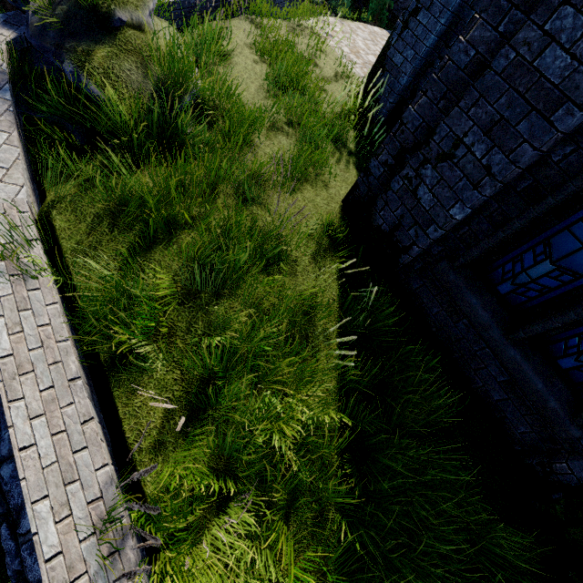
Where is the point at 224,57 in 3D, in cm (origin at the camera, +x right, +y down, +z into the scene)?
(-126, -440, 548)

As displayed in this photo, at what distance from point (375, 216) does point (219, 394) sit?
321cm

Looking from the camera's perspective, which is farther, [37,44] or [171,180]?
[37,44]

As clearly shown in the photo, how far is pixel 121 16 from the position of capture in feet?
13.1

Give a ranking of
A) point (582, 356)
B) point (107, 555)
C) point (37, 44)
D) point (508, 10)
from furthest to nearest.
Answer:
point (37, 44) > point (582, 356) > point (508, 10) > point (107, 555)

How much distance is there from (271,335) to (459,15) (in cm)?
690

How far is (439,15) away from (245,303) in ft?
21.7

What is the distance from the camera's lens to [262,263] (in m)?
3.37

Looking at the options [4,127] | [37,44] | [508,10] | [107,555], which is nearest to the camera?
[107,555]

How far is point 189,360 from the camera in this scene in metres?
2.79

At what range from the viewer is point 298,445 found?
2775 millimetres

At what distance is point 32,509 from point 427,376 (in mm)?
3574

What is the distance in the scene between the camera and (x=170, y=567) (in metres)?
2.07

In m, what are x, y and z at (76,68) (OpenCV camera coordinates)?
(-2.73, -2.82, 3.69)

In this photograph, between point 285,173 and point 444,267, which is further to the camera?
point 285,173

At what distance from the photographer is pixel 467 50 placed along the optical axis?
3.05m

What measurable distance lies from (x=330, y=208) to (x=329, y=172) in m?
0.80

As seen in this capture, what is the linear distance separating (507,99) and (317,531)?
4354mm

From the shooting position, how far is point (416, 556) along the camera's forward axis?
2549 mm

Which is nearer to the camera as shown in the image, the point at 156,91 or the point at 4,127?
the point at 4,127

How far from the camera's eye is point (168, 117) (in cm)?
394

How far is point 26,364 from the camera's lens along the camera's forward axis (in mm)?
2389

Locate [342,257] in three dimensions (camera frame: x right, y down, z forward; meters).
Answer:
(0.77, -0.51, 4.38)
